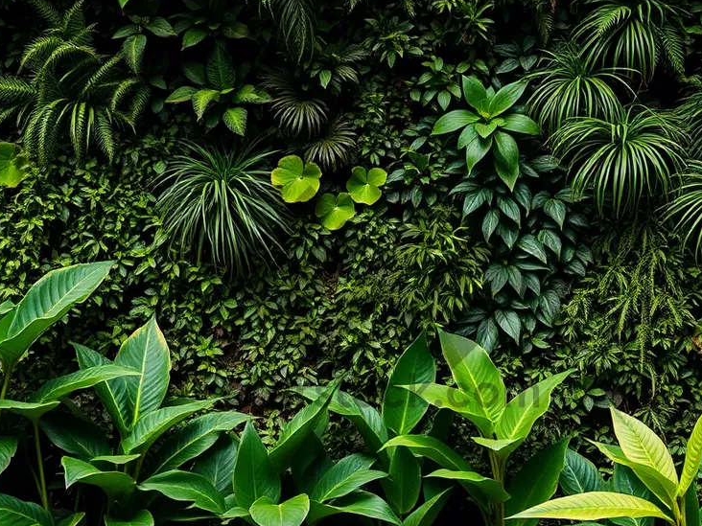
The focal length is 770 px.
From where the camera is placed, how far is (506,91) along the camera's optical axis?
3.98 m

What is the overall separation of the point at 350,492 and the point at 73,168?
2.32 metres

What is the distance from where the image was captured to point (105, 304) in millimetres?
4051

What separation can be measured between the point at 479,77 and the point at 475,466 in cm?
207

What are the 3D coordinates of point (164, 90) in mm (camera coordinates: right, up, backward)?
(-1010, 936, -4235)

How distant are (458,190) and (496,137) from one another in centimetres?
32

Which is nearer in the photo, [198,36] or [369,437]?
[369,437]

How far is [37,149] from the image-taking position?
13.5 feet

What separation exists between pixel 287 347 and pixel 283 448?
2.66ft

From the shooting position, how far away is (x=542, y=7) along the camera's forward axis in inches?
163

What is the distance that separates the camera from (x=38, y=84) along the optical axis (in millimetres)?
4148

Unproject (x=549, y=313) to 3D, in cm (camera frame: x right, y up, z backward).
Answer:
(100, -26, -381)

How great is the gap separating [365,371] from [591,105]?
179 cm

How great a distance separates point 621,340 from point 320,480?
65.2 inches

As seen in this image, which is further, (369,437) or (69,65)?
(69,65)

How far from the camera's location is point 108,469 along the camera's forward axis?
3364 mm

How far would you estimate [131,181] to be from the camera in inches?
165

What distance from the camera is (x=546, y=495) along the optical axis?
127 inches

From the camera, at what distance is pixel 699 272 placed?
3786 mm

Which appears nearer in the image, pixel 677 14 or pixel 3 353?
pixel 3 353

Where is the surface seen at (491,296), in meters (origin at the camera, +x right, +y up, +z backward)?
(0.72, -0.17, -3.88)
